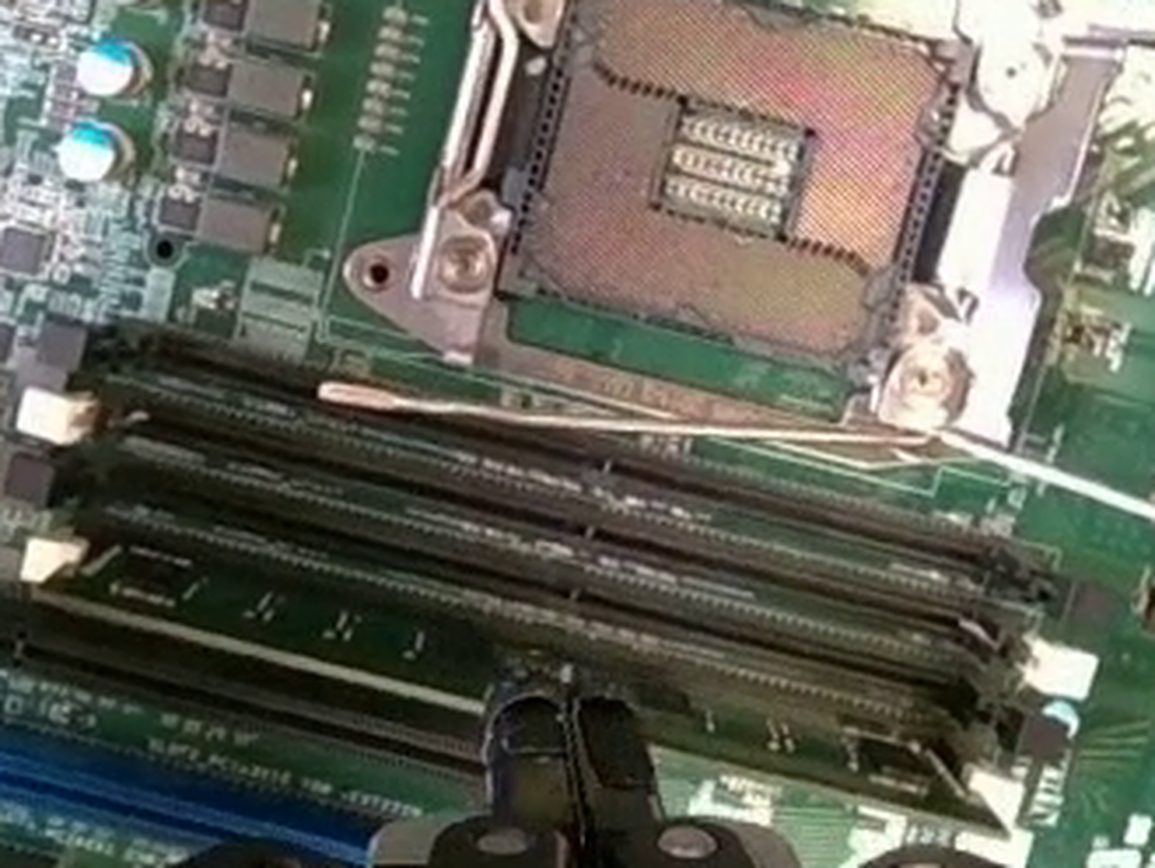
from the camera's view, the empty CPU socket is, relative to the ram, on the right.
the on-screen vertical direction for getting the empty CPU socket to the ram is down
